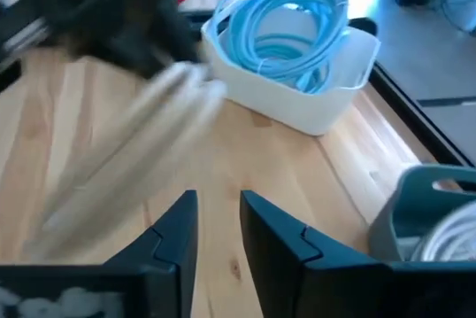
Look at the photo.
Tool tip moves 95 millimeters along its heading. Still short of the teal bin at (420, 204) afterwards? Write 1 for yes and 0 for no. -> 1
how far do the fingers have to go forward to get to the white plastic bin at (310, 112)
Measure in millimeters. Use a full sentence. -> Only counting the approach direction, the white plastic bin at (310, 112) is forward of the fingertip plane by 233 millimeters.
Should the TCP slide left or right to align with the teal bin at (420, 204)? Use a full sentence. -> To grasp the teal bin at (420, 204), the jaws have to slide right.
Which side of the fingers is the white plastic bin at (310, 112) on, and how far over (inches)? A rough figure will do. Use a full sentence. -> The side-to-side move that centers the gripper on the white plastic bin at (310, 112) is 5 inches to the right.
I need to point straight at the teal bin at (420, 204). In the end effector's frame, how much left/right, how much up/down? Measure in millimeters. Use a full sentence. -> The alignment correction needed for the teal bin at (420, 204) in the end effector's frame is 190 millimeters to the right and 74 millimeters down.
